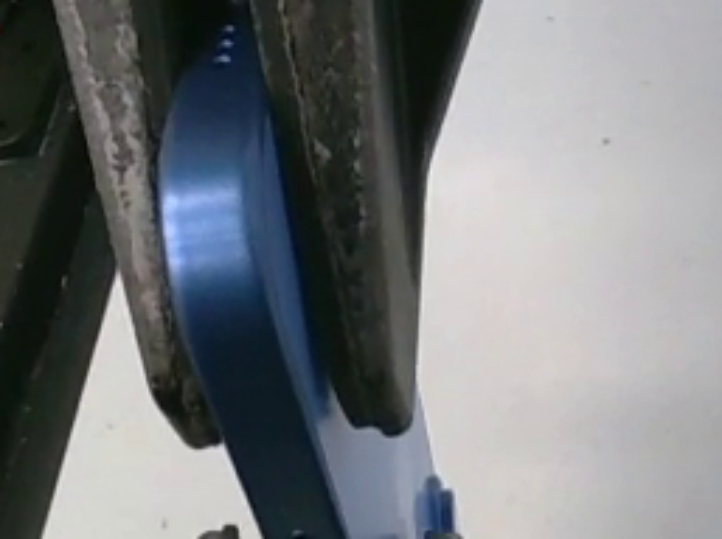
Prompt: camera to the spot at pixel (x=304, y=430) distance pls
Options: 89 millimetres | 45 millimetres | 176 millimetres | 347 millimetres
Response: 89 millimetres

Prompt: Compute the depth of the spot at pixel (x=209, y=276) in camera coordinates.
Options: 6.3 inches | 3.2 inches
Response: 3.2 inches

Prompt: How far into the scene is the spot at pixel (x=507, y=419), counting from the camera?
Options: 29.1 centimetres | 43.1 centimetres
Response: 29.1 centimetres

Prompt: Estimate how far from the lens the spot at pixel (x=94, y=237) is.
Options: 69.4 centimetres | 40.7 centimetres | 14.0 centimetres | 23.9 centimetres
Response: 40.7 centimetres

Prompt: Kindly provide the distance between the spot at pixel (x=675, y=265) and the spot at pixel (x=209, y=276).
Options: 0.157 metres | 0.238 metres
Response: 0.238 metres

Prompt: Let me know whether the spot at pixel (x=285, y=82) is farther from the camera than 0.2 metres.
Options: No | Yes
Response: No

